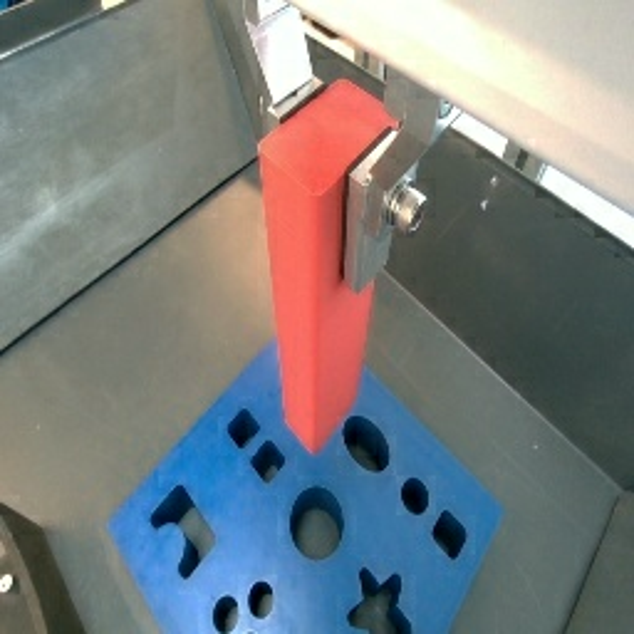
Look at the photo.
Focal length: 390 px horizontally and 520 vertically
How far does the camera sit from point [555, 75]?

Maybe 2.4 in.

What's the camera depth reading for point [499, 555]?

Close to 13.4 in.

What's the distance from my viewpoint to point [214, 395]?

About 16.2 in.

What is the direct line distance between point [456, 382] and point [499, 555]?

Approximately 5.2 in.

I'd like to know how much farther point [340, 350] is than point [362, 253] from where the camera is.

Estimated 1.9 in.

Estimate the true distance between point [362, 253] and point [555, 75].

It comes to 2.7 in.

I'd like the distance from the camera to point [48, 313].

17.9 in.

is the camera less than 8 in away from point [456, 382]
(Y/N)

N

